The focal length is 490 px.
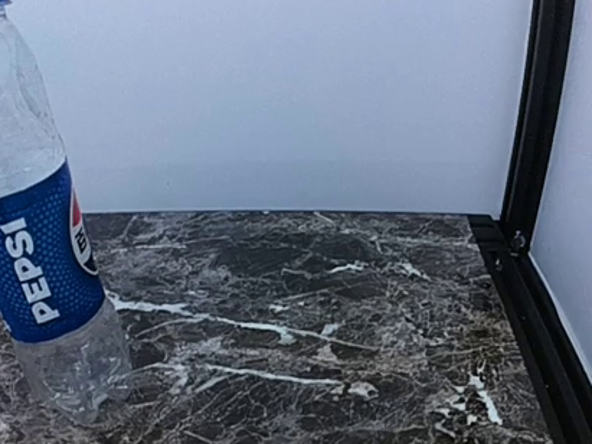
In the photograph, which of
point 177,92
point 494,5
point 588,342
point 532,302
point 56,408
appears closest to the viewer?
point 56,408

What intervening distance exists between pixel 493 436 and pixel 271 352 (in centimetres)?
14.2

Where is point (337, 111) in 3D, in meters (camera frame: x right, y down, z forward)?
(0.037, -0.102, 0.448)

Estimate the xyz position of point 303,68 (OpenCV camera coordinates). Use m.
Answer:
(0.005, -0.138, 0.431)

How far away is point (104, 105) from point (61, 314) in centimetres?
30.1

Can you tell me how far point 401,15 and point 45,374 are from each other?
38.0 cm

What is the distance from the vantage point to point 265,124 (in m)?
0.460

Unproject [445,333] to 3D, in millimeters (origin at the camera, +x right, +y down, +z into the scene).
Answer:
(98, 73, 306)

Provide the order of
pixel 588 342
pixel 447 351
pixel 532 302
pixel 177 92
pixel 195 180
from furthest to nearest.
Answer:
pixel 195 180
pixel 177 92
pixel 532 302
pixel 588 342
pixel 447 351

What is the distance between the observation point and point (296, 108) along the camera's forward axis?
45.0cm

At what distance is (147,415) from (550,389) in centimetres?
24.6

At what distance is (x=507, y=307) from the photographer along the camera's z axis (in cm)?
33.8

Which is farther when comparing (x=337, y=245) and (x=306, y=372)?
(x=337, y=245)

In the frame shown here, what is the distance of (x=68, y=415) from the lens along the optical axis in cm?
24.6

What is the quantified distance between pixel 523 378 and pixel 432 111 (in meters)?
0.263

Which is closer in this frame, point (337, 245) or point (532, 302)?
point (532, 302)

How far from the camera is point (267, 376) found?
280 millimetres

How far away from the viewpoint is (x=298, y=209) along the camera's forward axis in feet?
1.636

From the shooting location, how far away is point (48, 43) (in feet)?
1.417

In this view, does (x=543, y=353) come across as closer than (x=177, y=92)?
Yes

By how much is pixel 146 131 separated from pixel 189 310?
21.4 cm

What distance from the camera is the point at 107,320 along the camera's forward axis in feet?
0.806

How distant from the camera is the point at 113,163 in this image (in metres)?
0.488
